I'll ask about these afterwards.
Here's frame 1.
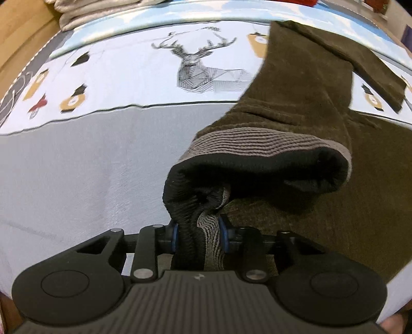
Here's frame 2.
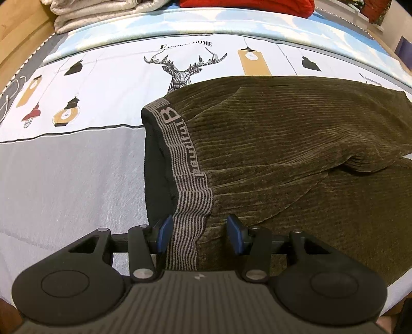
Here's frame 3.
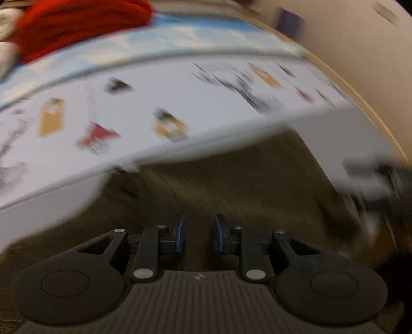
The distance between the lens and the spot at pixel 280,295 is 4.8cm.
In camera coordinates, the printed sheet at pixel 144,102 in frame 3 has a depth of 36.0cm.
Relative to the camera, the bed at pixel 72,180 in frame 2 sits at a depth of 24.0cm.
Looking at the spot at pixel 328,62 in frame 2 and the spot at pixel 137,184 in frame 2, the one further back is the spot at pixel 328,62 in frame 2.
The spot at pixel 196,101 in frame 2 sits 26.5cm from the camera.
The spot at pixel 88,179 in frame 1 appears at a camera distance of 22.1cm.
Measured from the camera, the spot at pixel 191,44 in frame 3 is 56.5cm away.
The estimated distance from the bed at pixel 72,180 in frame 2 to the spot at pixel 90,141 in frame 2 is 6.9cm.
